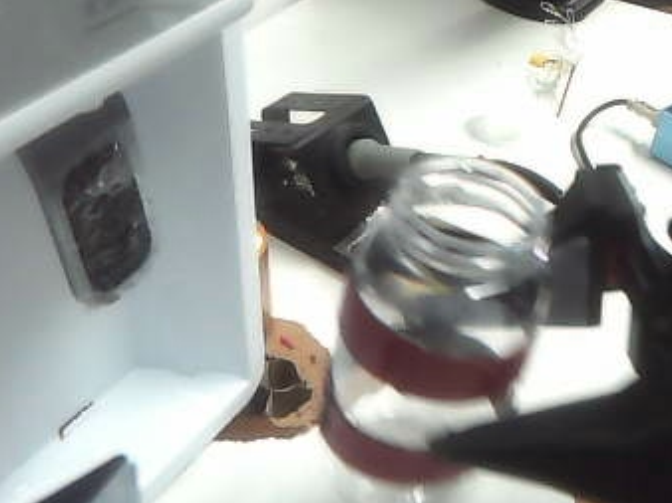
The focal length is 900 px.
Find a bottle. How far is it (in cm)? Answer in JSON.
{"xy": [440, 307], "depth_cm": 24.7}
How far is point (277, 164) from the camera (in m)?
0.519
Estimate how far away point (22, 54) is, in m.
0.237
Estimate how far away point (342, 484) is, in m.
0.416
